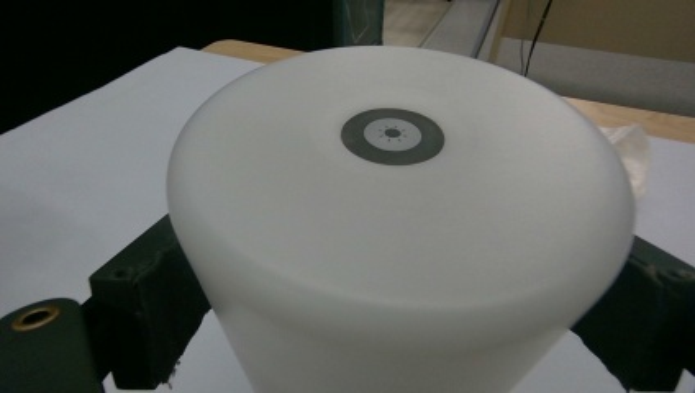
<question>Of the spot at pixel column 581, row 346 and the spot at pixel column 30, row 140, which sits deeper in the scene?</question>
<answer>The spot at pixel column 30, row 140.</answer>
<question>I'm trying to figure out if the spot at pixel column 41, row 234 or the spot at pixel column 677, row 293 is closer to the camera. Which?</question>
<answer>The spot at pixel column 677, row 293.</answer>
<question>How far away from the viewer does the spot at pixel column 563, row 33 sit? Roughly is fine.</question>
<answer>Roughly 129 cm.</answer>
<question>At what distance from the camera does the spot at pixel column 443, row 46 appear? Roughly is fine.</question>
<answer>Roughly 206 cm.</answer>
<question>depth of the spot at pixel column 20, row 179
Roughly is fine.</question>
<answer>Roughly 29 cm.</answer>
